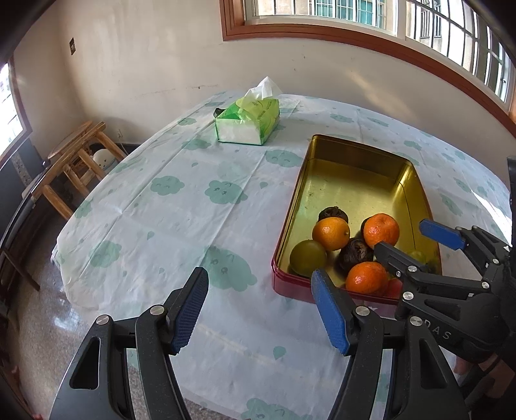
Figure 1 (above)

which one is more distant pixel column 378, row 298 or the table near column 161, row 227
The table near column 161, row 227

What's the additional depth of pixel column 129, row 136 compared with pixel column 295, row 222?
44.9 in

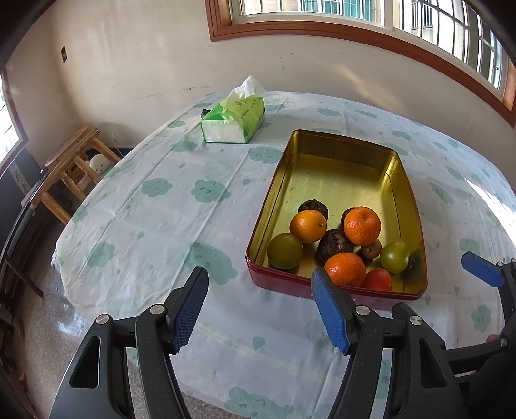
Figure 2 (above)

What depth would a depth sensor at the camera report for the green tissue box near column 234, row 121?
12.9 in

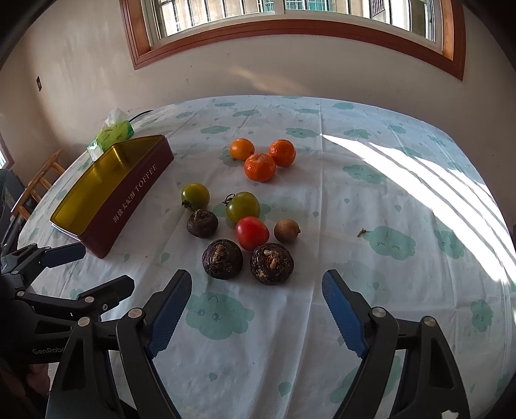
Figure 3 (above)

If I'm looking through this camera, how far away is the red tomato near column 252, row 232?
7.2 in

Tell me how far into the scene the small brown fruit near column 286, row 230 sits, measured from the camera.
7.5 in

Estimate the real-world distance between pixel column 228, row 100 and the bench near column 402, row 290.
24.8 in

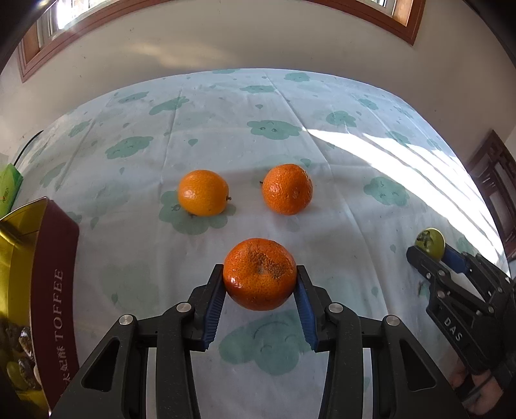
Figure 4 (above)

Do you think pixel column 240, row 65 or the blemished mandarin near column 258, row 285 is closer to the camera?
The blemished mandarin near column 258, row 285

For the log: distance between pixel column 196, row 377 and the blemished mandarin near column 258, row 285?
3.3 in

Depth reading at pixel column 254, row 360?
4.1 in

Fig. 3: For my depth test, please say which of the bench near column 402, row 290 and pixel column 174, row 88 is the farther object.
Pixel column 174, row 88

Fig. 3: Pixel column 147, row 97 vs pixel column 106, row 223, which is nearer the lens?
Pixel column 106, row 223

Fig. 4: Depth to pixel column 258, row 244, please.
4.1 in

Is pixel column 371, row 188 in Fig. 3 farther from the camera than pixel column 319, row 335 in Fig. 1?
Yes

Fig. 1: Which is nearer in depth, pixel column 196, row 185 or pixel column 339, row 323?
Pixel column 339, row 323

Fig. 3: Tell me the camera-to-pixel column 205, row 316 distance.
6.4 in

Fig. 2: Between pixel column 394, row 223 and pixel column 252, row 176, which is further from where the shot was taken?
Pixel column 252, row 176

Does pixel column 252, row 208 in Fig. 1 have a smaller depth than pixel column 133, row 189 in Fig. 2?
Yes

